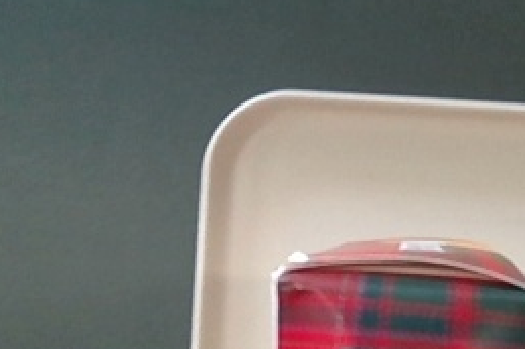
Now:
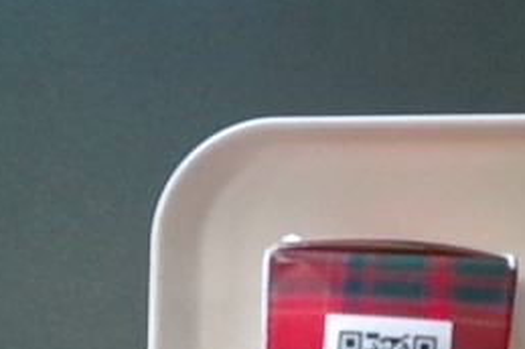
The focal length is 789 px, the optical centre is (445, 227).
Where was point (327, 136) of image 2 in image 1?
[323, 105]
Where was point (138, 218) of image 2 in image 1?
[186, 153]
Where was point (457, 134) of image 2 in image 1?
[413, 110]
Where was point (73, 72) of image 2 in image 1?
[142, 46]
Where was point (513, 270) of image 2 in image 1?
moved
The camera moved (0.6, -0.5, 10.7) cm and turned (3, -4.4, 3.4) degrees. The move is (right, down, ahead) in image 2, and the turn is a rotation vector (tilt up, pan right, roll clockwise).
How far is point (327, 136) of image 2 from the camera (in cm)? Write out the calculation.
Match in image 1: (323, 105)
Lens distortion: small
Corrected for the turn = (323, 105) rotated by (-3, 4.4, -3.4) degrees = (379, 153)
Disparity in x = 379 - 327 = 52 px
Pixels from centre = 379 - 445 = -66 px
Depth = (focal length × move right - pixels from centre × move ahead) / disparity = (789 × 0.6 - (-66) × 10.7) / 52 = (473.4 - (-706.2)) / 52 = 1179.6 / 52 = 22.7 cm
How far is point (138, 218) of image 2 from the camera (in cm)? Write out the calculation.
Match in image 1: (186, 153)
Lens distortion: small
Corrected for the turn = (186, 153) rotated by (-3, 4.4, -3.4) degrees = (250, 209)
Disparity in x = 250 - 138 = 112 px
Pixels from centre = 250 - 445 = -195 px
Depth = (focal length × move right - pixels from centre × move ahead) / disparity = (789 × 0.6 - (-195) × 10.7) / 112 = (473.4 - (-2086.5)) / 112 = 2559.9 / 112 = 22.9 cm
